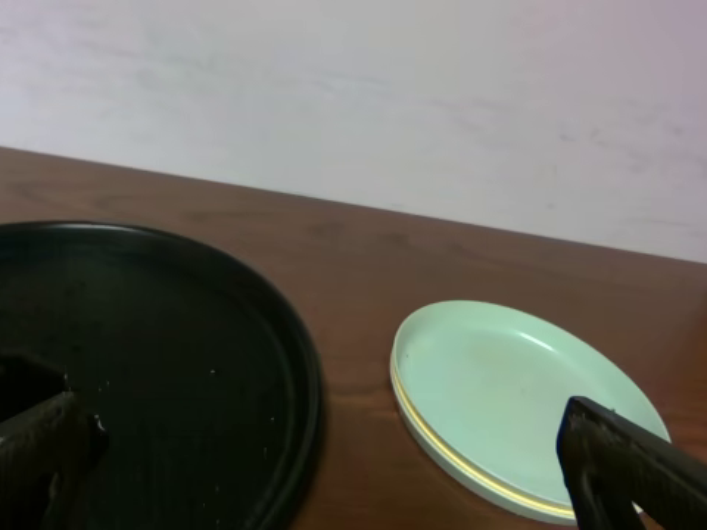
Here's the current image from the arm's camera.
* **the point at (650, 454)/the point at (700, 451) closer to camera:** point at (650, 454)
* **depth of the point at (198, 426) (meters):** 0.28
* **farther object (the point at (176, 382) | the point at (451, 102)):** point at (451, 102)
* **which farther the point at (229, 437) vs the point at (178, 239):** point at (178, 239)
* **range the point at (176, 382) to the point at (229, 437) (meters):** 0.06
